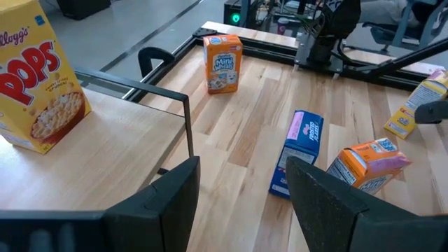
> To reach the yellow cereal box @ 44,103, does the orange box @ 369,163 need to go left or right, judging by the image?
left
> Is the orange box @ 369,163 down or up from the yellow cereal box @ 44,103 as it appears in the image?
down
